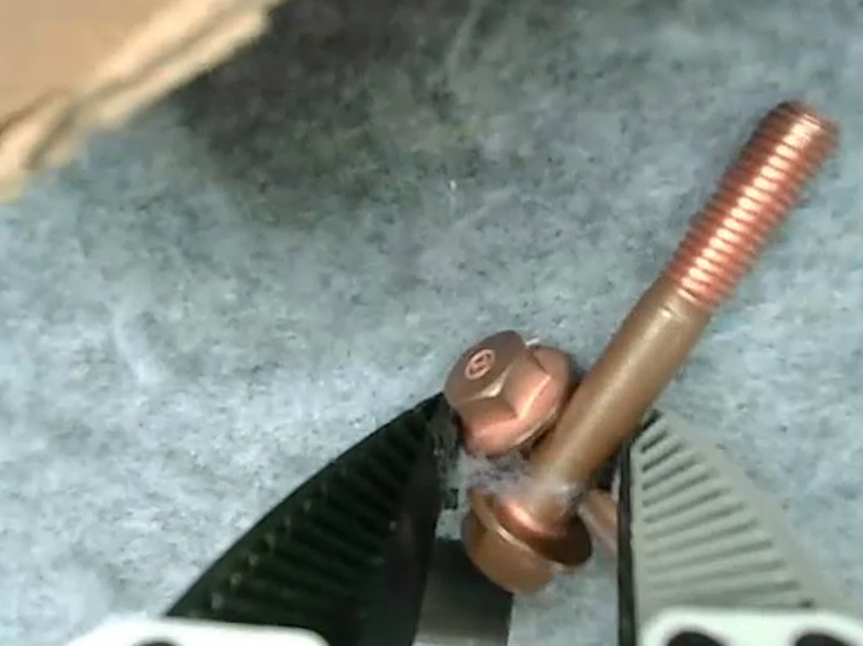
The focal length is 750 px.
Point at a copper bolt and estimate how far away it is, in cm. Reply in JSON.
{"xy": [792, 140], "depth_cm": 9.3}
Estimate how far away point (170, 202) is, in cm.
10.6
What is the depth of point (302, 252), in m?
0.109
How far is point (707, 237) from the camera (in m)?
0.097
